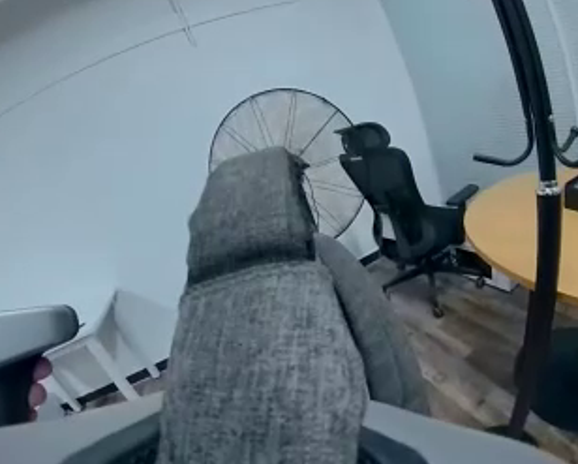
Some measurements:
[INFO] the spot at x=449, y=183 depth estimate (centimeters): 207
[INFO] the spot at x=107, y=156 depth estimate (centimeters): 154
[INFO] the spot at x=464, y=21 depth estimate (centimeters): 136
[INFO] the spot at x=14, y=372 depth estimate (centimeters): 12
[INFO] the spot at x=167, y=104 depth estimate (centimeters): 163
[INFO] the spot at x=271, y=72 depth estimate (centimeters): 182
